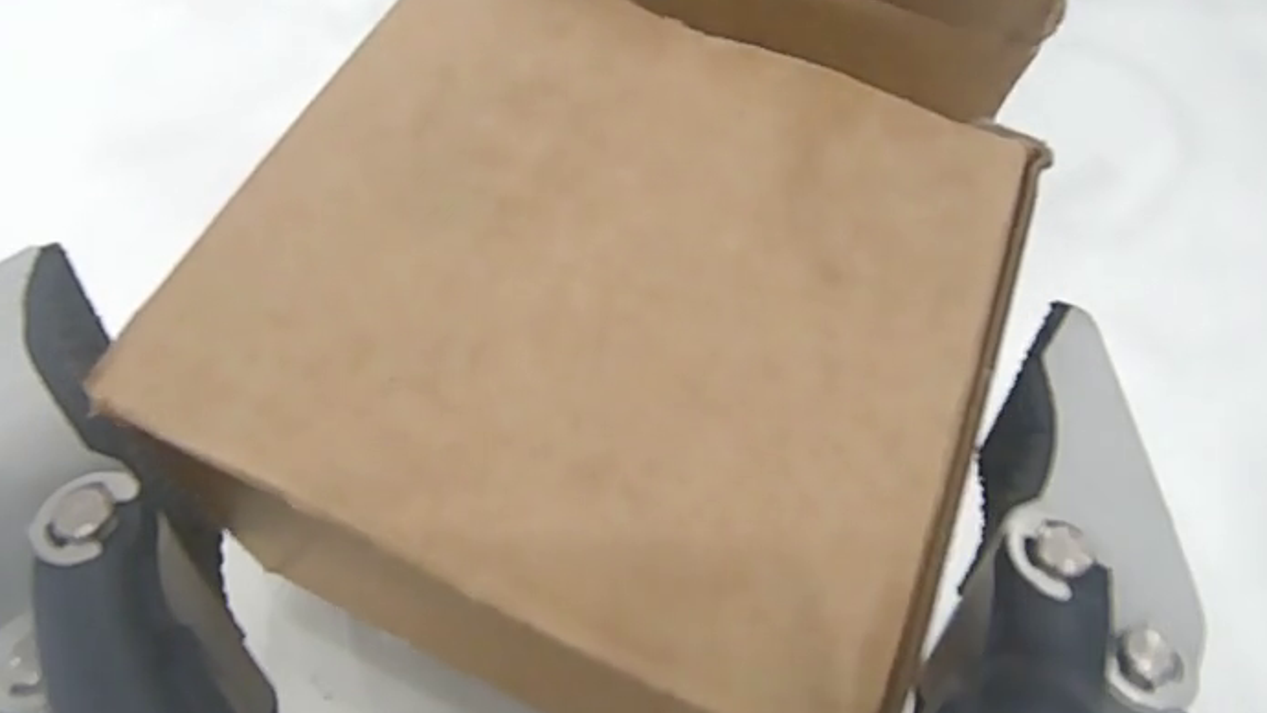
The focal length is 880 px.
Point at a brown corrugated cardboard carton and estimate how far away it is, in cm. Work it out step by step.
Position in the image: (592, 346)
Endpoints: (260, 167), (977, 415)
Size in the image = sqrt((977 - 260)**2 + (415 - 167)**2) = 759 px
Real size ~ 8.9 cm
Distance = focal length * real size / size in the image = 880 * 8.9 / 759 = 10.3 cm
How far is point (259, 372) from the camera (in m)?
0.092
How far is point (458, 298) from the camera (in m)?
0.098
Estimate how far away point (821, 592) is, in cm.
8.5
